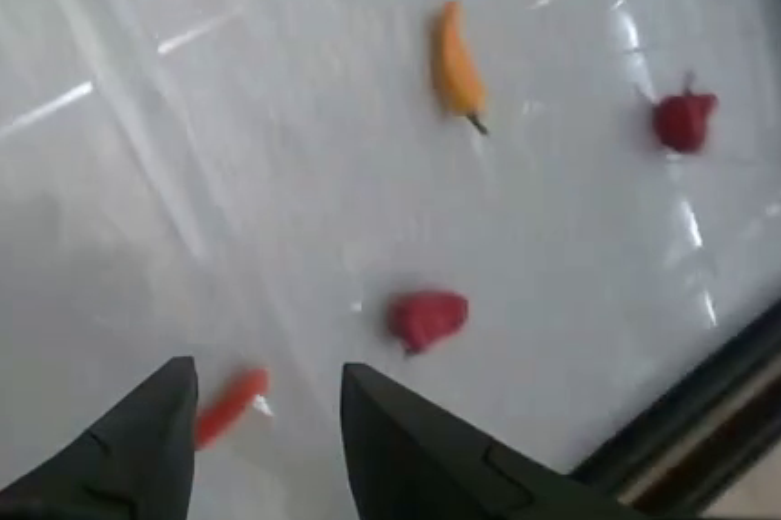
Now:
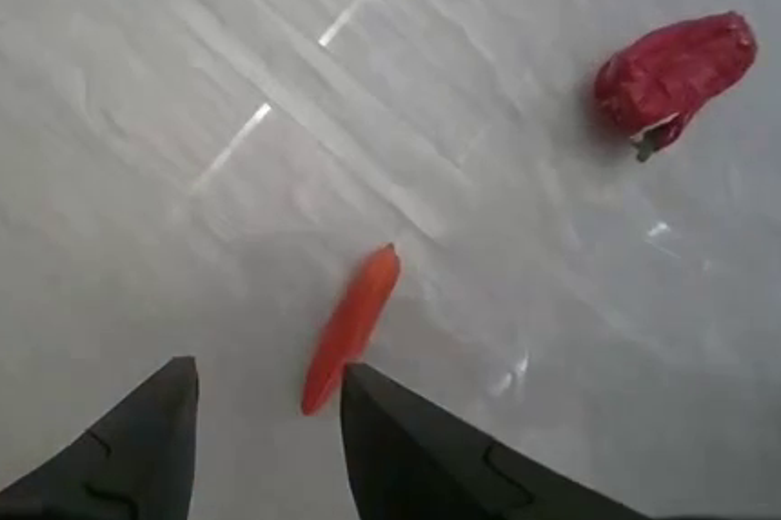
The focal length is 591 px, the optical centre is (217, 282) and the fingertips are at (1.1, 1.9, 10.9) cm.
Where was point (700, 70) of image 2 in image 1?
[443, 322]
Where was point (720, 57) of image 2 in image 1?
[452, 318]
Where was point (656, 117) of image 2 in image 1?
[418, 339]
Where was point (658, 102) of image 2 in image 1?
[420, 332]
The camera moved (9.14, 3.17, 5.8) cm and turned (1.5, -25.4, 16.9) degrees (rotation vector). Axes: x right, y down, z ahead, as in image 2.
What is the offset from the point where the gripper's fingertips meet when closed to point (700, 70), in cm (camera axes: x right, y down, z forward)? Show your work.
Same point in image 1: (443, 322)
Lens distortion: small
Corrected for the turn = (443, 322) rotated by (-1.5, 25.4, -16.9) degrees = (838, 215)
Parallax in y = 215 - 70 = 145 px
Pixels from centre = 215 - 282 = -67 px
Depth = (focal length · move down - pixels from centre · move ahead) / parallax = (591 · 3.17 - (-67) · 5.8) / 145 = (1873.47 - (-388.6)) / 145 = 2262.07 / 145 = 15.6 cm
Right of the camera ≈ 12.9 cm
Down from the camera ≈ -5.7 cm
Offset = (right, down, depth) - fingertips = (12.9, -5.7, 15.6) - (1.1, 1.9, 10.9) = (11.8, -7.6, 4.7) cm
If I closed now, would that point be between the fingertips? no
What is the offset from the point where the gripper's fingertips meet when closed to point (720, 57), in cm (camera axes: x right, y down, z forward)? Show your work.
Same point in image 1: (452, 318)
Lens distortion: small
Corrected for the turn = (452, 318) rotated by (-1.5, 25.4, -16.9) degrees = (852, 206)
Parallax in y = 206 - 57 = 149 px
Pixels from centre = 206 - 282 = -76 px
Depth = (focal length · move down - pixels from centre · move ahead) / parallax = (591 · 3.17 - (-76) · 5.8) / 149 = (1873.47 - (-440.8)) / 149 = 2314.27 / 149 = 15.5 cm
Right of the camera ≈ 13.4 cm
Down from the camera ≈ -6.0 cm
Offset = (right, down, depth) - fingertips = (13.4, -6.0, 15.5) - (1.1, 1.9, 10.9) = (12.3, -7.9, 4.6) cm
If I closed now, would that point be between the fingertips? no
